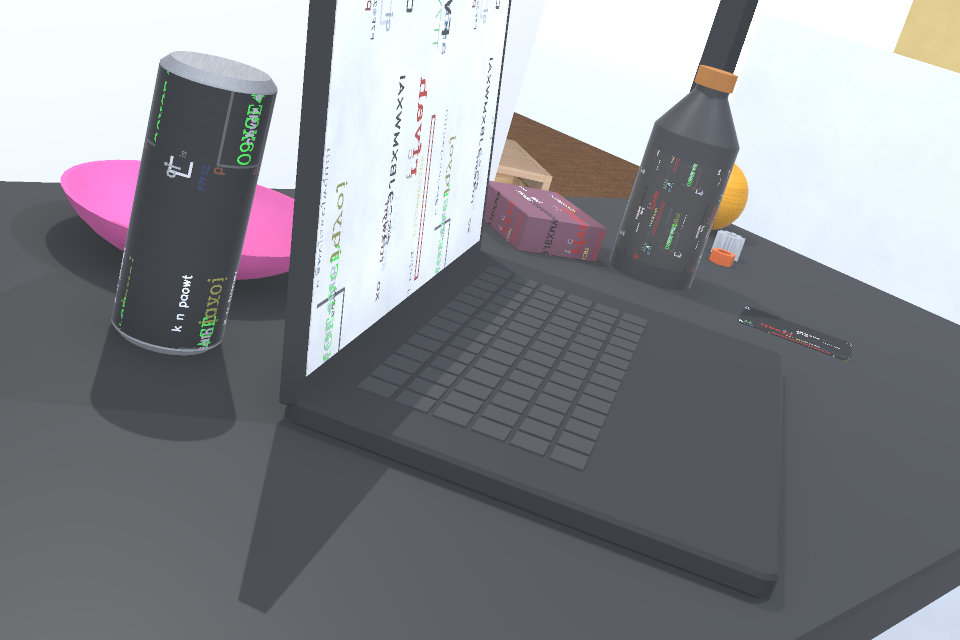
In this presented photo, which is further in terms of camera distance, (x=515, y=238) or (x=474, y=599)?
(x=515, y=238)

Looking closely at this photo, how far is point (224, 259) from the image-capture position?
0.55m

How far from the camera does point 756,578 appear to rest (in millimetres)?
487

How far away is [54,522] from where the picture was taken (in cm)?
40.4

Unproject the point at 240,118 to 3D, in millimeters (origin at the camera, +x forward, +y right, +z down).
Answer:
(519, -105, -89)

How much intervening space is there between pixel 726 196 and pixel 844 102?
0.633ft

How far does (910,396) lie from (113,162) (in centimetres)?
55.6

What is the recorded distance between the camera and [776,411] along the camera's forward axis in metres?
0.68

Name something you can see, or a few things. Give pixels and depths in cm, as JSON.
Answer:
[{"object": "can", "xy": [192, 202], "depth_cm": 52.6}, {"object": "gear", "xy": [729, 242], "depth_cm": 106.7}]

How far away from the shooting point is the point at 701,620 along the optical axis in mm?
463

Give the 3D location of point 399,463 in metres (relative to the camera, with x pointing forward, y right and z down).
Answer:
(0.516, -0.035, 0.063)

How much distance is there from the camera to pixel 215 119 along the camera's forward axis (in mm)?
515

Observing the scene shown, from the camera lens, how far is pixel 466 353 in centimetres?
62.8

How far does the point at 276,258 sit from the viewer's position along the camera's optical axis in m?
0.63

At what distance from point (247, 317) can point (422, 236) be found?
11.1cm

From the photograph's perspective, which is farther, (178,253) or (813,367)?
(813,367)

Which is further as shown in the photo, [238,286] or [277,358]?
[238,286]

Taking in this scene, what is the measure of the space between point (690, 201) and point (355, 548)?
52.6cm
